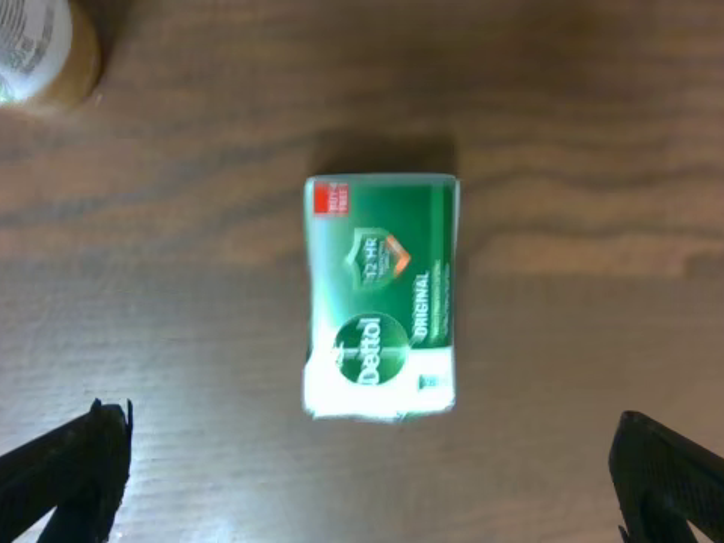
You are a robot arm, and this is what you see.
### i need the depth for the spot at (x=462, y=472)
about 215 mm

### i need the depth for the spot at (x=138, y=273)
about 190 mm

### i need the depth for the spot at (x=376, y=398)
about 177 mm

### i need the depth for the spot at (x=528, y=263)
about 209 mm

